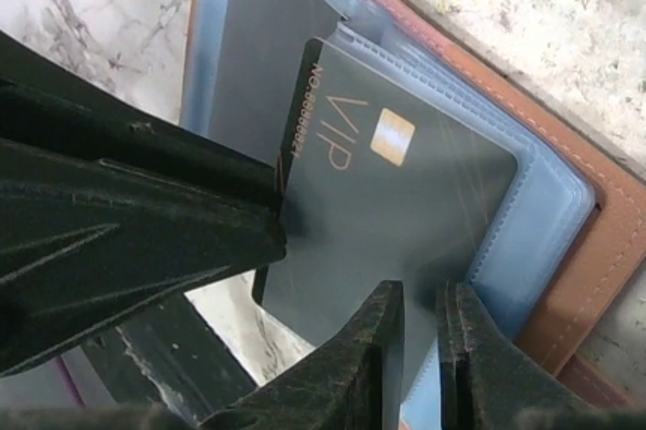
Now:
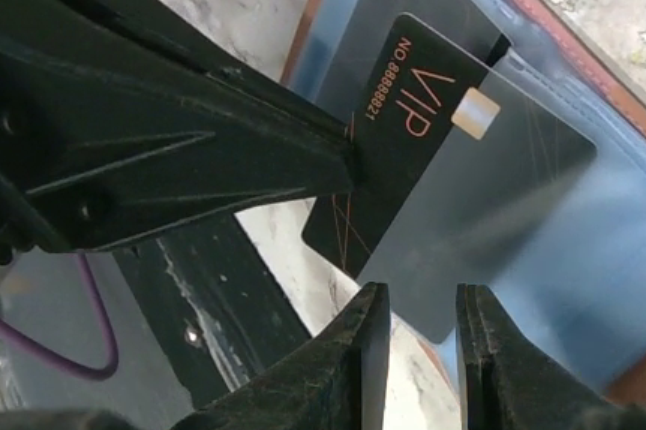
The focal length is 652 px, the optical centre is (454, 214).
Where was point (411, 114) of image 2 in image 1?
moved
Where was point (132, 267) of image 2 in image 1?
[102, 359]
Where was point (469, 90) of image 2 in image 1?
moved
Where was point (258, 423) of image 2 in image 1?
on the gripper
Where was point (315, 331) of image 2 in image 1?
[256, 374]
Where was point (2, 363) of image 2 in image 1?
out of view
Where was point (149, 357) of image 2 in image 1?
out of view
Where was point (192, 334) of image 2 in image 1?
hidden
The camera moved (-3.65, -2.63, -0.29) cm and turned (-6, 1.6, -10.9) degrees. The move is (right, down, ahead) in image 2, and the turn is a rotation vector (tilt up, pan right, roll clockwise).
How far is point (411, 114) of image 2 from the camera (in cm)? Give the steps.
Same point in image 1: it moved, so can't triangulate
Depth by eye ≈ 15.5 cm
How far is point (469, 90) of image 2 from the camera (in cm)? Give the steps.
Same point in image 1: it moved, so can't triangulate
Depth by eye ≈ 14.6 cm
